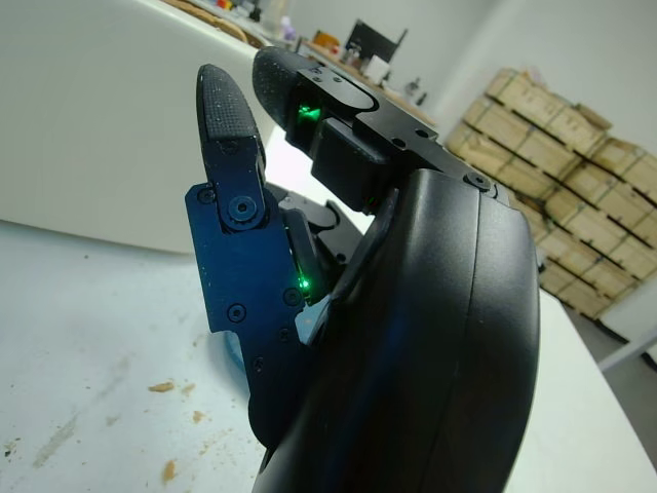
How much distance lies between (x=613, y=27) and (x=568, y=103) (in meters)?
0.71

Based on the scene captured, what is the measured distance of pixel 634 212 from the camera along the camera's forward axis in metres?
2.37

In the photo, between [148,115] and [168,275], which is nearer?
[148,115]

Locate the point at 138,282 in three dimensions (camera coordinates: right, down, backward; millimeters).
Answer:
(-125, 28, -213)

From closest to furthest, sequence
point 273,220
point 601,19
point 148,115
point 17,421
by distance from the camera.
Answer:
point 273,220 → point 17,421 → point 148,115 → point 601,19

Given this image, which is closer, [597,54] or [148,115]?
[148,115]

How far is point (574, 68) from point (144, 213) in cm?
345.7

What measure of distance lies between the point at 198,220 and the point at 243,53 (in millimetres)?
129

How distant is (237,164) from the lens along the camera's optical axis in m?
0.08

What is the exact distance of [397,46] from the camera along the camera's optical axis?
100.14 inches

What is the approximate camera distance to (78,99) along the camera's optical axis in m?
0.16

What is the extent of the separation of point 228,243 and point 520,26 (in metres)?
3.42

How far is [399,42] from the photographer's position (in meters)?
2.55

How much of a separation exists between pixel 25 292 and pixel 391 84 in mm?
3174

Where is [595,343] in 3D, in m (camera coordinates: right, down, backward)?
(2.230, 0.813, -2.459)

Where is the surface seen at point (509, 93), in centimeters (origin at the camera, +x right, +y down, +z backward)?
(152.0, -119.0, -246.2)

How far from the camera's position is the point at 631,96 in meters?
2.43

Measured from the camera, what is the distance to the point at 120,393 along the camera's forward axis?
0.16m

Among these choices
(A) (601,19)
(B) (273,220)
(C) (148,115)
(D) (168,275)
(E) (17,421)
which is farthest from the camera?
(A) (601,19)

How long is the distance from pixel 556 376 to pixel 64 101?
573mm

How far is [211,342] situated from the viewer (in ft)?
0.69

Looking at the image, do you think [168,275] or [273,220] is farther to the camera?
[168,275]

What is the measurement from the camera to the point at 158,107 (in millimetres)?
170
